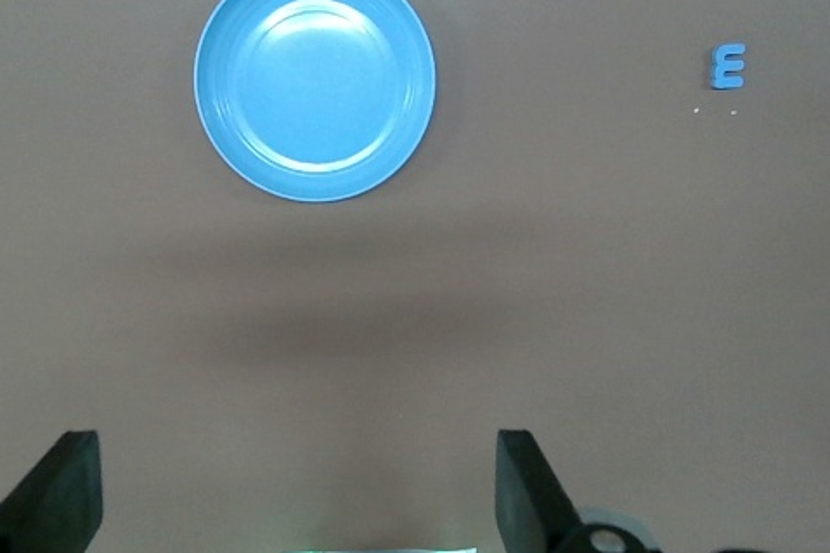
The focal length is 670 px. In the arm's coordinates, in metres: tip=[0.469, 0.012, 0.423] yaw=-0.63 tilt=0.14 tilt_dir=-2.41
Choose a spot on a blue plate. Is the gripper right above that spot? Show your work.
Blue plate: pixel (312, 58)
Where the gripper would land: (344, 153)
Error right in the image ≈ -0.025 m
Error up in the image ≈ 0.081 m
Image right, in the arm's axes = (cos(yaw), sin(yaw)) = (cos(-0.63), sin(-0.63)) = (0.808, -0.589)
Image up, in the arm's axes = (-sin(yaw), cos(yaw)) = (0.589, 0.808)
Move = error right × image right + error up × image up = -0.025 × (0.808, -0.589) + 0.081 × (0.589, 0.808) = (0.028, 0.080) m
New position = tip + move = (0.469, 0.012) + (0.028, 0.080) = (0.497, 0.092) m
Length of the move = √(0.028² + 0.080²) = 0.085 m
Lined up (within 0.02 m)? 0.085 ≥ 0.02, so no
